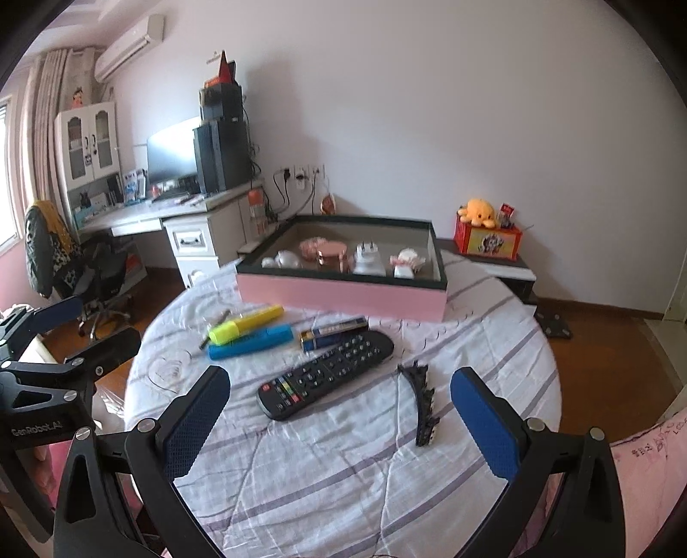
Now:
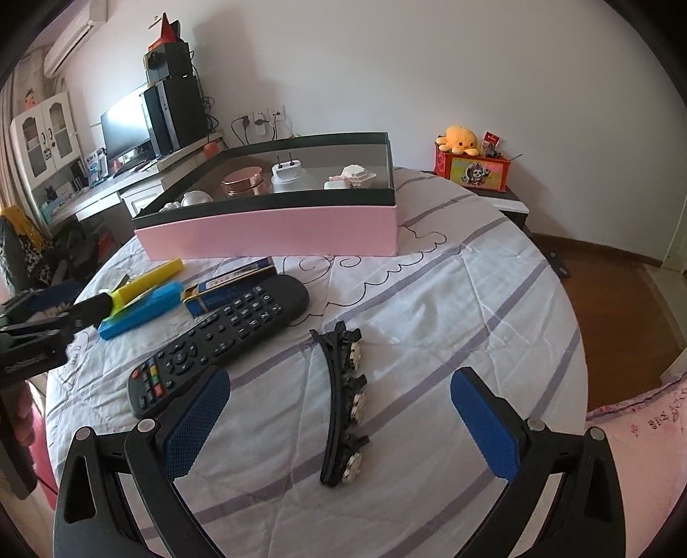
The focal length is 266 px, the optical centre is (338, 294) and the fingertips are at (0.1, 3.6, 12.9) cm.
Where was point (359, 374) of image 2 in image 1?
[430, 388]
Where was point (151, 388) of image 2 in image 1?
[287, 397]
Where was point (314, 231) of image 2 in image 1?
[391, 302]
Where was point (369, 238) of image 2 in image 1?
[426, 309]
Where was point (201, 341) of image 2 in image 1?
[325, 368]
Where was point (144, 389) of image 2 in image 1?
[280, 397]
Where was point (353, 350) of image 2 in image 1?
[426, 376]
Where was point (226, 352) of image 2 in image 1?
[346, 376]
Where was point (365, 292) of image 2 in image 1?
[425, 344]
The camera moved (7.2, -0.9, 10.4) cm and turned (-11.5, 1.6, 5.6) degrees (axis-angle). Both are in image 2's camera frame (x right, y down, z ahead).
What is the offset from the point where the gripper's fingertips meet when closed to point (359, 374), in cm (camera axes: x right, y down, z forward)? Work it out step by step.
Same point in image 1: (430, 388)
Lens distortion: too large to triangulate
Estimated depth ≈ 13.7 cm
Right of the camera ≈ 1.2 cm
Down from the camera ≈ 4.3 cm
Offset = (right, down, depth) − fingertips = (1.2, 4.3, 13.7) − (0.1, 3.6, 12.9) = (1.1, 0.7, 0.8) cm
Between the fingers? maybe
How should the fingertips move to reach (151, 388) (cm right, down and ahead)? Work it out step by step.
Same point in image 1: (287, 397)
Lens distortion: too large to triangulate
Estimated depth ≈ 12.8 cm
Right of the camera ≈ -11.7 cm
Down from the camera ≈ 5.9 cm
Offset = (right, down, depth) − fingertips = (-11.7, 5.9, 12.8) − (0.1, 3.6, 12.9) = (-11.8, 2.3, -0.1) cm
Between the fingers? no
